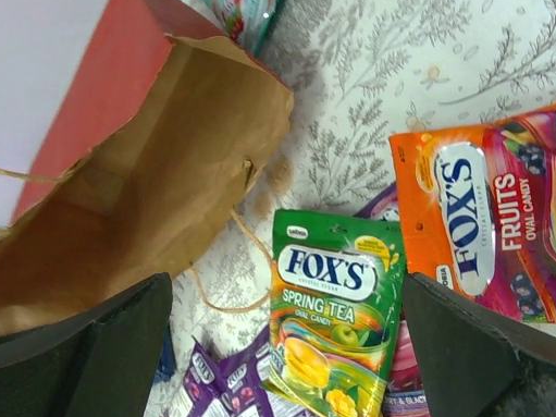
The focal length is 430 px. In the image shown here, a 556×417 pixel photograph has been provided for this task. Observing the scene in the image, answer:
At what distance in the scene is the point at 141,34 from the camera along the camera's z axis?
35.1 centimetres

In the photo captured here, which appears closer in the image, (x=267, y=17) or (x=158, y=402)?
(x=267, y=17)

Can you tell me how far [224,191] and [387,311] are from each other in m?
0.194

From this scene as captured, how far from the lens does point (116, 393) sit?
0.100 m

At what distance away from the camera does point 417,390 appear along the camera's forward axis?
287mm

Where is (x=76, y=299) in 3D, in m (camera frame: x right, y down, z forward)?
(-0.201, 0.092, 0.425)

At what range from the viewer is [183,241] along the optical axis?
0.435 m

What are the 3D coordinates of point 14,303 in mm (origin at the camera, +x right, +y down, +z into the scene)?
(-238, 86, 384)

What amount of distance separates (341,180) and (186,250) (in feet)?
0.587

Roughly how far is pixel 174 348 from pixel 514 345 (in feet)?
1.867

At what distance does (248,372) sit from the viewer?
16.71 inches

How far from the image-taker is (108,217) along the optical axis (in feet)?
1.806

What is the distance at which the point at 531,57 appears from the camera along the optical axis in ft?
0.868

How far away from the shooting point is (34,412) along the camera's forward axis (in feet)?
0.226

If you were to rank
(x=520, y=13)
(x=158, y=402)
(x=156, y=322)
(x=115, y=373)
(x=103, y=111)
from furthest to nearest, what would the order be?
(x=158, y=402) → (x=103, y=111) → (x=520, y=13) → (x=156, y=322) → (x=115, y=373)

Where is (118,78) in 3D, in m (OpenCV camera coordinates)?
(-0.138, -0.112, 0.375)

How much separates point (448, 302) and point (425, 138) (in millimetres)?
201

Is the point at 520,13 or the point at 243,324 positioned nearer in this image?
the point at 520,13

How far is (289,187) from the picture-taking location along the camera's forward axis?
1.396 ft

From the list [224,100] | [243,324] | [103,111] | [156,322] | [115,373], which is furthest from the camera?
[243,324]

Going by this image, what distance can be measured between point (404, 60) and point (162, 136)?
0.978 feet

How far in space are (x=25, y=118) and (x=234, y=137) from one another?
0.512 m
